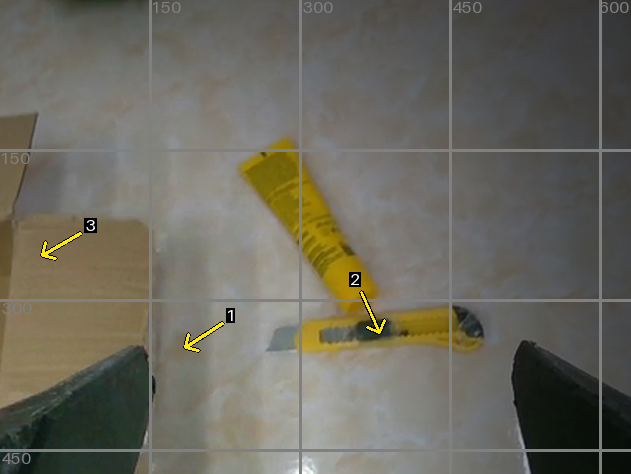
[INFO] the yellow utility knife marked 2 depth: 40.8 cm
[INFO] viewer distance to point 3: 36.6 cm
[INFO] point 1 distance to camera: 43.8 cm
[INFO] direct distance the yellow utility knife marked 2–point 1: 14.3 cm
